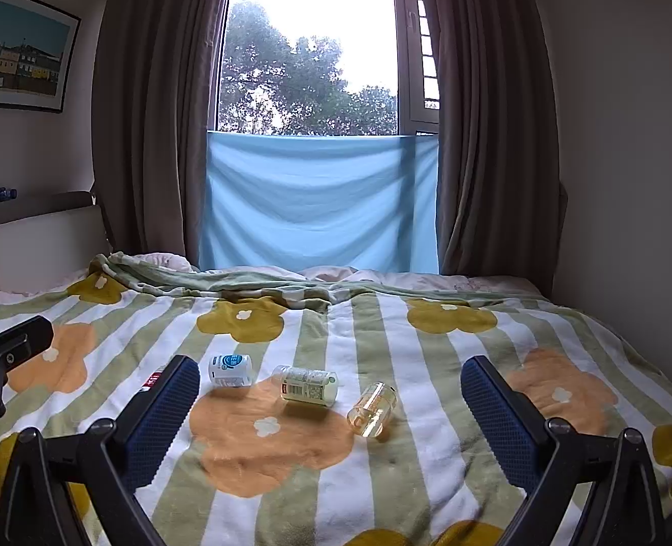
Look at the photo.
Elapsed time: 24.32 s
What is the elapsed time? The elapsed time is 24.32 s.
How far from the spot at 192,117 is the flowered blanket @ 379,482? 133.5 centimeters
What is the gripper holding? The gripper is open and isn't holding anything.
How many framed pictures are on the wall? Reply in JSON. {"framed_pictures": 1}
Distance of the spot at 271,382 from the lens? 58.3 centimeters
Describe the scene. A gripper with two open fingers is over a bed covered by a striped blanket with large orange and yellow flowers. Several small containers lie on the blanket. Behind the bed is a window with dark curtains, a light blue cloth across its lower part, and trees outside.
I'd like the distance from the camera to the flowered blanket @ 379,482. 34.8 centimeters
